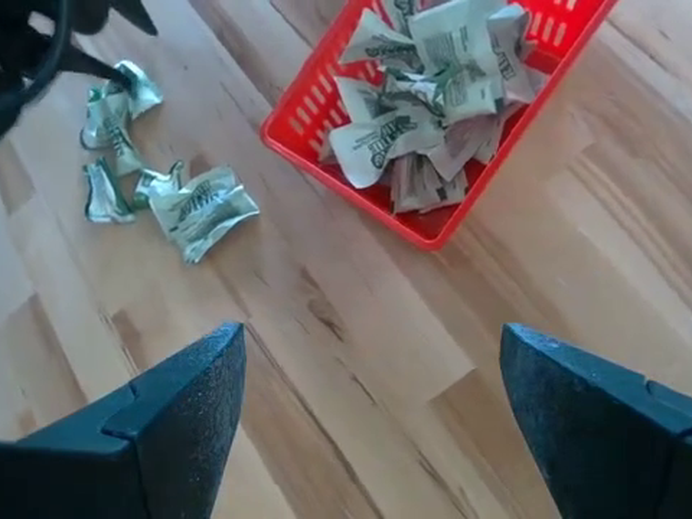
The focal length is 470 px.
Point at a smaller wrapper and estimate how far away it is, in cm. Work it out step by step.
Pixel: (107, 209)
Edge pixels: (85, 205), (119, 188)
Size in the image = √((119 - 85)² + (205 - 188)²) = 38 px
Real size ≈ 2.8 cm
Distance = focal length · real size / size in the image = 470 · 2.8 / 38 = 34.6 cm
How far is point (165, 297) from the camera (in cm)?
31.5
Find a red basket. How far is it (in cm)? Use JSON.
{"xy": [309, 113], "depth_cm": 26.2}
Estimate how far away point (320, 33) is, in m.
0.313
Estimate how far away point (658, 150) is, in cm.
24.5
